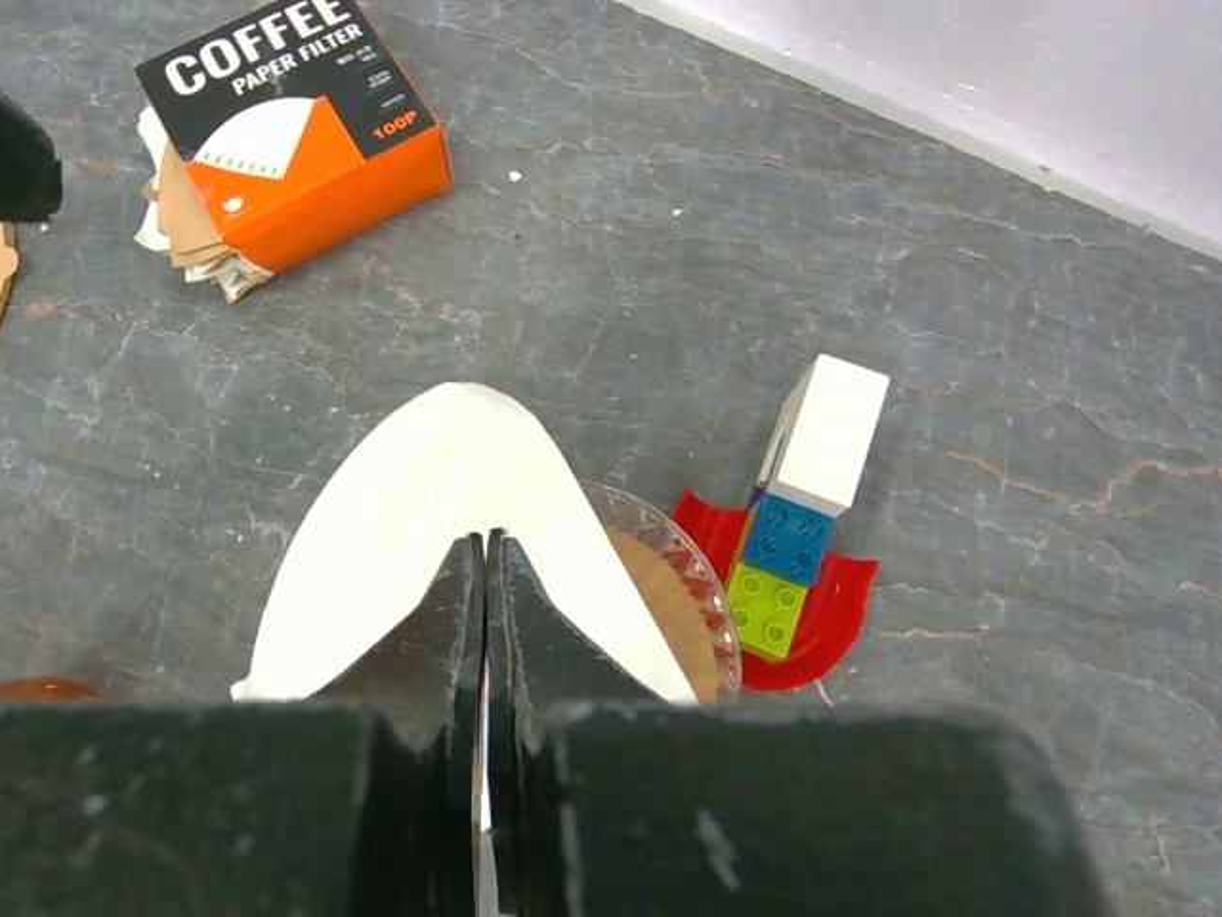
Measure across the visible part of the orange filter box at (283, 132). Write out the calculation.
True span ≈ 12.8 cm
Edge pixels: (191, 178), (403, 74)
Apparent span = √((403 − 191)² + (178 − 74)²) = 236 px
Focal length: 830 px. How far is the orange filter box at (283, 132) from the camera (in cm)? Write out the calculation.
Distance from the camera = focal length × true span ÷ apparent span = 830 × 12.8 ÷ 236 = 45.0 cm
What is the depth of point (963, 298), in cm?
45.4
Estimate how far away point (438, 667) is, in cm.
8.6
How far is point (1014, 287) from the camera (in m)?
0.455
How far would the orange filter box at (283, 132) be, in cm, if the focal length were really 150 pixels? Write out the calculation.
Distance from the camera = focal length × true span ÷ apparent span = 150 × 12.8 ÷ 236 = 8.1 cm
